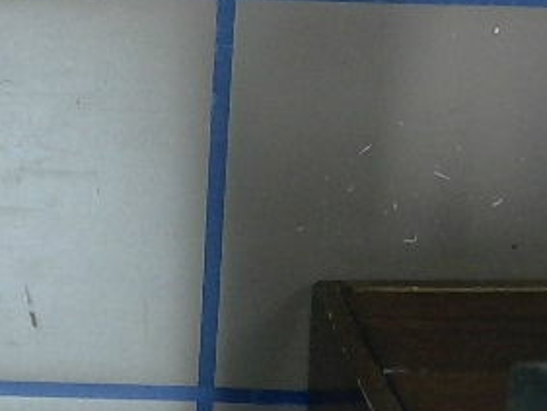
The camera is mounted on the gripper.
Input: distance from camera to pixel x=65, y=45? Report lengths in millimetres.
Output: 479mm
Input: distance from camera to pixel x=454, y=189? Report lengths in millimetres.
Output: 525mm
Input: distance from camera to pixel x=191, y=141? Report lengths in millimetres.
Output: 501mm
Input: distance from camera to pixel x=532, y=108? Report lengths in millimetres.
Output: 517mm
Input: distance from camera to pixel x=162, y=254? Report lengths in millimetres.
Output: 516mm
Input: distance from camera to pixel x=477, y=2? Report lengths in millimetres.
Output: 498mm
